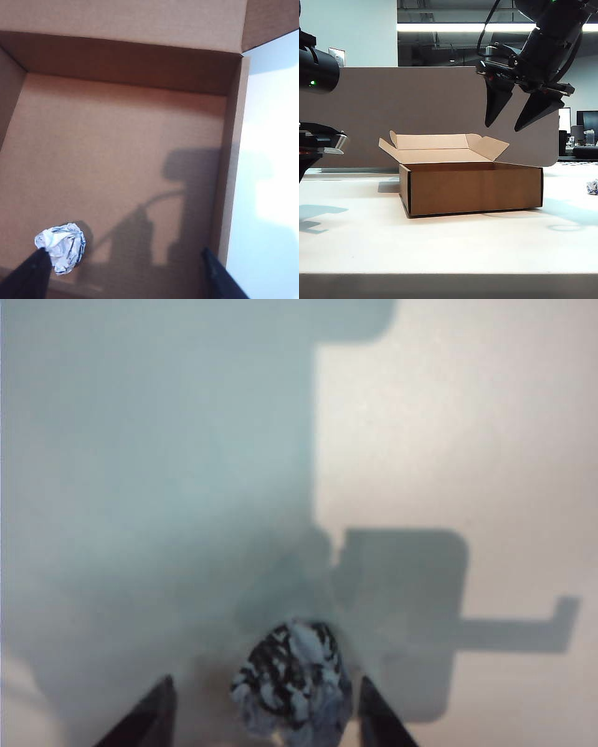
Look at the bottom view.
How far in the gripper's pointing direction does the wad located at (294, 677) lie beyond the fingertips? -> Approximately 0.006 metres.
